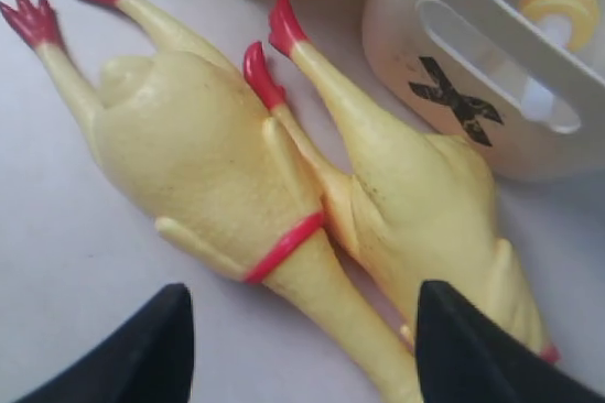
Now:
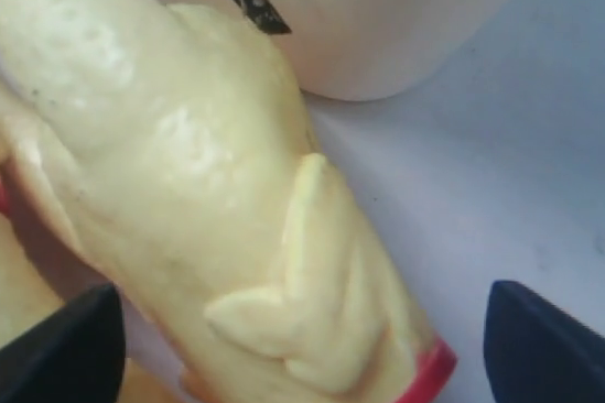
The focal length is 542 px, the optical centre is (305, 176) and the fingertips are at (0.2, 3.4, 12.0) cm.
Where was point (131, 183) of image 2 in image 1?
[414, 242]
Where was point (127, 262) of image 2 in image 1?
[398, 274]
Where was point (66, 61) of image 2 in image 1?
[393, 180]
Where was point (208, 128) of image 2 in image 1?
[458, 226]
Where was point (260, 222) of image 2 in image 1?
[477, 276]
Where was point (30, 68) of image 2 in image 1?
[373, 178]
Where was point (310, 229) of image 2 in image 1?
[502, 285]
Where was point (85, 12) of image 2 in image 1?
[406, 158]
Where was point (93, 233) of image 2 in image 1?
[377, 254]
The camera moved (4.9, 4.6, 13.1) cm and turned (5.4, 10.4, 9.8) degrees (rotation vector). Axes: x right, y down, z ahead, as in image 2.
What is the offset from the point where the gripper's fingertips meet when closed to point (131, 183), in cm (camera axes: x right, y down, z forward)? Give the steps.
Match in image 1: (414, 242)
Lens distortion: small
Without the rotation = (414, 242) rotated by (-5.4, -10.4, -9.8) degrees = (329, 281)
Disparity in x = 329 - 131 = 198 px
Pixels from centre = 329 - 305 = 24 px
Depth = (focal length * move right - pixels from centre * move ahead) / disparity = (542 * 4.9 - 24 * 13.1) / 198 = (2655.8 - 314.4) / 198 = 2341.4 / 198 = 11.8 cm
Right of the camera = (x - centre x) * depth / focal length = (131 - 305) * 11.8 / 542 = -3.8 cm
Down from the camera = (y - centre y) * depth / focal length = (183 - 176) * 11.8 / 542 = 0.2 cm
Offset = (right, down, depth) - fingertips = (-3.8, 0.2, 11.8) - (0.2, 3.4, 12.0) = (-4.0, -3.2, -0.2) cm
Is that point where the fingertips would close? no
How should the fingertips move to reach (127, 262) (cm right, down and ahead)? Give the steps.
Match in image 1: (398, 274)
Lens distortion: small
Without the rotation = (398, 274) rotated by (-5.4, -10.4, -9.8) degrees = (320, 316)
Disparity in x = 320 - 127 = 193 px
Pixels from centre = 320 - 305 = 15 px
Depth = (focal length * move right - pixels from centre * move ahead) / disparity = (542 * 4.9 - 15 * 13.1) / 193 = (2655.8 - 196.5) / 193 = 2459.3 / 193 = 12.7 cm
Right of the camera = (x - centre x) * depth / focal length = (127 - 305) * 12.7 / 542 = -4.2 cm
Down from the camera = (y - centre y) * depth / focal length = (262 - 176) * 12.7 / 542 = 2.0 cm
Offset = (right, down, depth) - fingertips = (-4.2, 2.0, 12.7) - (0.2, 3.4, 12.0) = (-4.4, -1.4, 0.7) cm
Is that point where the fingertips would close? maybe
